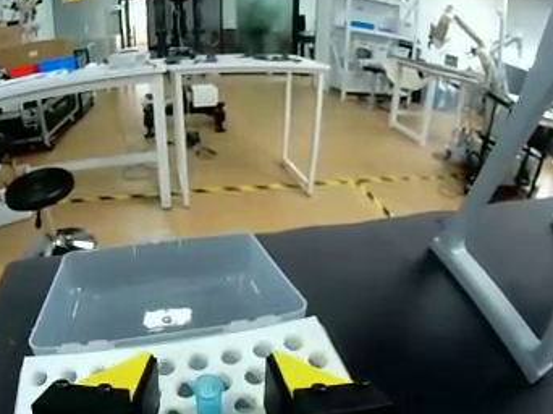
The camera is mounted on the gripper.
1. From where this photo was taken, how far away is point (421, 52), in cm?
The distance from the camera to point (421, 52) is 444.9 centimetres.
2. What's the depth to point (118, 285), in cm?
From where the picture was taken, point (118, 285) is about 20.9 centimetres away.
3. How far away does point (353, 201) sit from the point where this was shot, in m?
The camera is separated from point (353, 201) by 1.989 metres.
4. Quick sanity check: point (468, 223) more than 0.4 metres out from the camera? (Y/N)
N
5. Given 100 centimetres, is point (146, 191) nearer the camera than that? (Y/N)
N
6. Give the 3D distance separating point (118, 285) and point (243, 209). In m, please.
The distance of point (118, 285) from point (243, 209) is about 1.613 metres.
